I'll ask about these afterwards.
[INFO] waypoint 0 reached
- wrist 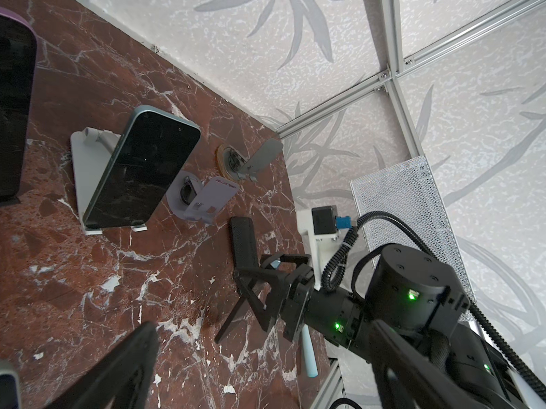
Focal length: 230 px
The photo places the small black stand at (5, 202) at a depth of 18.8 cm.
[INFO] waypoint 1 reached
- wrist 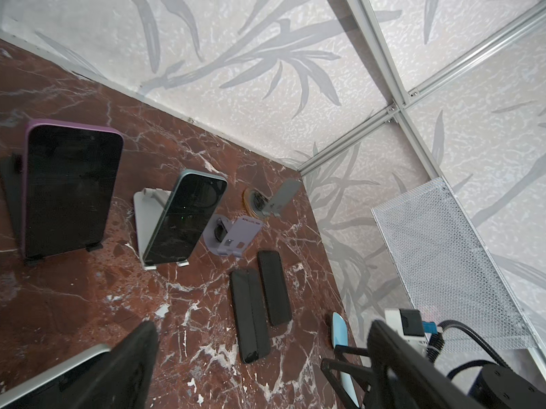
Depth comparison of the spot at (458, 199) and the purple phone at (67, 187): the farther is the spot at (458, 199).
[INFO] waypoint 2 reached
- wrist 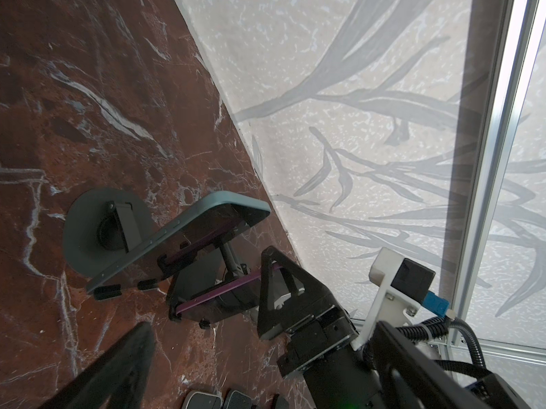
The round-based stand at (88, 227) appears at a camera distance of 20.6 cm.
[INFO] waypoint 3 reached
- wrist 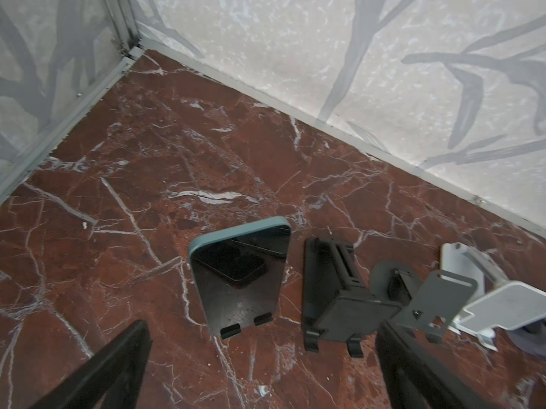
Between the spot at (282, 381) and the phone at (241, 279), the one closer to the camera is the phone at (241, 279).
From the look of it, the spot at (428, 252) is 36.3 cm from the camera.
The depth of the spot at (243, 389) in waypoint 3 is 25.4 cm.
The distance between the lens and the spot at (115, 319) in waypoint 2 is 22.2 cm.
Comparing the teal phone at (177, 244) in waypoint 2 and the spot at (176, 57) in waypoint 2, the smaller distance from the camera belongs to the teal phone at (177, 244) in waypoint 2.
